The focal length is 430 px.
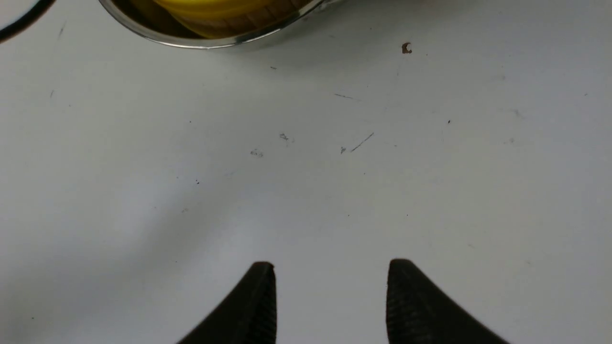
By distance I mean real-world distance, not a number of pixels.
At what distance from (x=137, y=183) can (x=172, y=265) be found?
87 millimetres

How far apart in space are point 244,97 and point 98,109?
15.8cm

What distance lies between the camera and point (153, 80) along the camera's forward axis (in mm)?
429

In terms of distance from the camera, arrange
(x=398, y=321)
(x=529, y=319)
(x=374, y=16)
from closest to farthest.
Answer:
(x=398, y=321) < (x=529, y=319) < (x=374, y=16)

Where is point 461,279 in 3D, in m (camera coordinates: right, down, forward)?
(0.110, 0.075, 0.327)

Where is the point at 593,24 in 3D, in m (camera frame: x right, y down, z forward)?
(0.214, -0.120, 0.334)

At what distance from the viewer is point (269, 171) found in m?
0.381

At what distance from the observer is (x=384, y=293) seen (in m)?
0.339

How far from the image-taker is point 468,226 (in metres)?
0.332

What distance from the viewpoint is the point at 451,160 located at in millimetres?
344

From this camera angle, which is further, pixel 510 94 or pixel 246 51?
pixel 246 51

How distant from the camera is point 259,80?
0.399 meters

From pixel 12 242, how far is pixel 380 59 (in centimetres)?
40.5

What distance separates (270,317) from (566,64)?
329 millimetres

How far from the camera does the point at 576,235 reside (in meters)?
0.312

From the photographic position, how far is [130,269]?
40.0 centimetres

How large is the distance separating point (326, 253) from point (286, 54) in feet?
0.604

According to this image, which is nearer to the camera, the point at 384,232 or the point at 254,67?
the point at 384,232

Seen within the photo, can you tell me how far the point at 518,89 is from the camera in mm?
340

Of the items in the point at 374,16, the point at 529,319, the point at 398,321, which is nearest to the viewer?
the point at 398,321

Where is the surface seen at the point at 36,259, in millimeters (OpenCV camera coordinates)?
(-274, 78, 428)

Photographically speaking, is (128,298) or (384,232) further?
(128,298)

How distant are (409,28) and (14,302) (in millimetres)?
456
